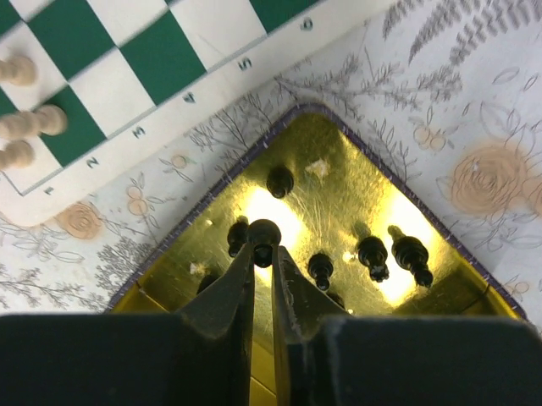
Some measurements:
Q1. How far back from the lens is the spot at column 57, row 91 in mm?
A1. I'd say 209 mm.

Q2. Can you tell how far the spot at column 86, row 269 is from the camera in mm?
A2. 251 mm from the camera.

Q3. How far is the spot at column 521, row 244 from me, looking through this camera in mm?
A3. 223 mm from the camera.

